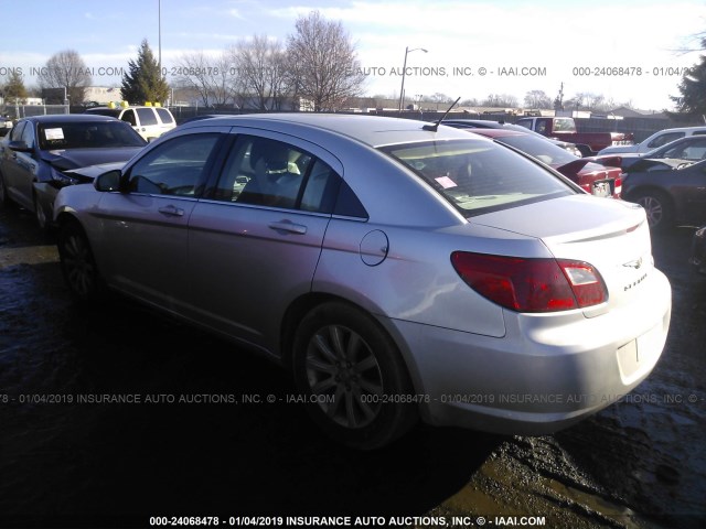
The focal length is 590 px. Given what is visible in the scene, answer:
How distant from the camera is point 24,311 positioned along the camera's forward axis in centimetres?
495

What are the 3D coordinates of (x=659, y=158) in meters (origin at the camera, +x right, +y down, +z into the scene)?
(5.48, -1.91, 10.54)

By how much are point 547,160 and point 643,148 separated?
943 centimetres

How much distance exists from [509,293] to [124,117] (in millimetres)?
19485

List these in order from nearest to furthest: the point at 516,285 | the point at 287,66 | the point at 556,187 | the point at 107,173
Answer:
1. the point at 516,285
2. the point at 556,187
3. the point at 107,173
4. the point at 287,66

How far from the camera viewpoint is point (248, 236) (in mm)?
3240

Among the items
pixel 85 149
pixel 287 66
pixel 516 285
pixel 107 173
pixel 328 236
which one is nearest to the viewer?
pixel 516 285

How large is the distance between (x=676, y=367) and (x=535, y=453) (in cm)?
169

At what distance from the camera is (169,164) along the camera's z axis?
13.4 feet

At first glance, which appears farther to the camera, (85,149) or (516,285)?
(85,149)

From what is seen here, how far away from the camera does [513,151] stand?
3.92 m

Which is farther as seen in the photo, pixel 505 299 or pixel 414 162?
pixel 414 162

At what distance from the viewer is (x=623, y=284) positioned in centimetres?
266

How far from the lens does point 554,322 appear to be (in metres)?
2.39

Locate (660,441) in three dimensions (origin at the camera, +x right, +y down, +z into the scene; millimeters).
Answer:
(1629, 939, 3119)

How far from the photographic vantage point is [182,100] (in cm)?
6681

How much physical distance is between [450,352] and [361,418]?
27.4 inches

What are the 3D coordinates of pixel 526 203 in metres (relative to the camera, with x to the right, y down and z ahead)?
(0.90, -0.32, 3.05)

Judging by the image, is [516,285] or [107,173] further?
[107,173]

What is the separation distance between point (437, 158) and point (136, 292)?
2.42 metres

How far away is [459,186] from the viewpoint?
303 cm

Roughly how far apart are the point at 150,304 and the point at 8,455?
4.71 feet

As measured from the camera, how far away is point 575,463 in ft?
9.54
